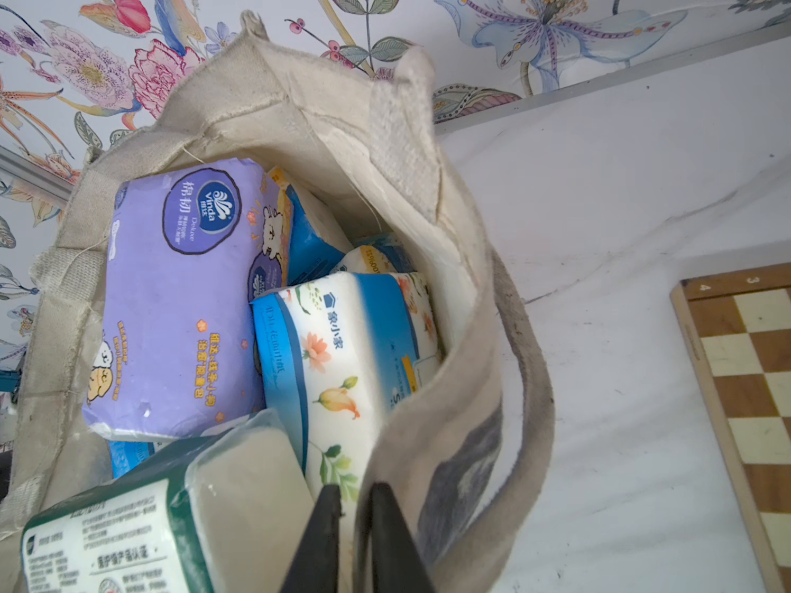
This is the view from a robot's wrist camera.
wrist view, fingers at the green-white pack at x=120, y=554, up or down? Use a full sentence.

In image space, the end effector points at the green-white pack at x=120, y=554 after moving down.

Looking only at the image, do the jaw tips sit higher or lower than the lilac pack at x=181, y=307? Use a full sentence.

In the image, the jaw tips appear lower than the lilac pack at x=181, y=307.

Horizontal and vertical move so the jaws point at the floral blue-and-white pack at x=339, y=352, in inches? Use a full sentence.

Depth aside, aligning with the floral blue-and-white pack at x=339, y=352 needs a move of 0.3 in left and 0.2 in up.

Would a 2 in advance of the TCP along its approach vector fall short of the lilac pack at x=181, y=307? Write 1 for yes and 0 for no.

1

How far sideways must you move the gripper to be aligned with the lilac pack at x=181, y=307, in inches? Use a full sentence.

Measured left/right from the fingertips, the lilac pack at x=181, y=307 sits 3.4 in left.

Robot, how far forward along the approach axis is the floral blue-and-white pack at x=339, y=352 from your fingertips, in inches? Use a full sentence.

The gripper's remaining advance to be level with the floral blue-and-white pack at x=339, y=352 is 2.5 in.

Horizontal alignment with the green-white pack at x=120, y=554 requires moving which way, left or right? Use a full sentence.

To reach the green-white pack at x=120, y=554, the hand has to go left.

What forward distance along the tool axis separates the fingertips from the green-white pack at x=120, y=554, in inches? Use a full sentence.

In the pointing direction, the distance still to close between the jaws and the green-white pack at x=120, y=554 is 0.4 in.

